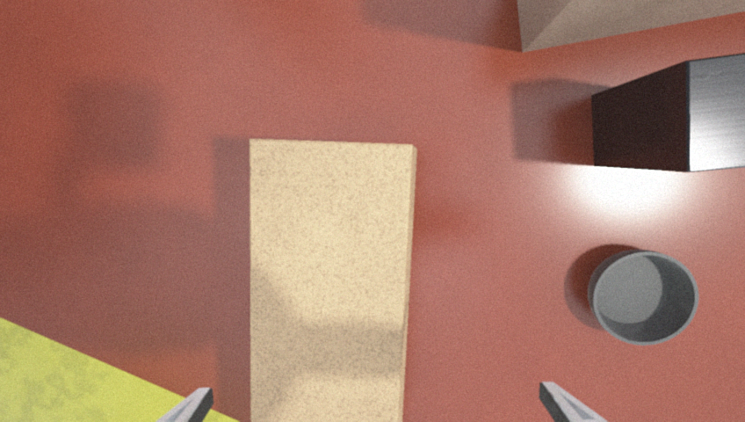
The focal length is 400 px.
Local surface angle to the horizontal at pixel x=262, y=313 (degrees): 0
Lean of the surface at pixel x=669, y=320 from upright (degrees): 12
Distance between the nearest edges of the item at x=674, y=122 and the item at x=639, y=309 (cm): 4.6
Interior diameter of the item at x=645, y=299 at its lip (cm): 4.9
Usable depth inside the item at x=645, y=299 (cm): 1.6
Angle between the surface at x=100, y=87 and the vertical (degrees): 90
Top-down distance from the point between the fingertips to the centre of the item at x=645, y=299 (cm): 13.2
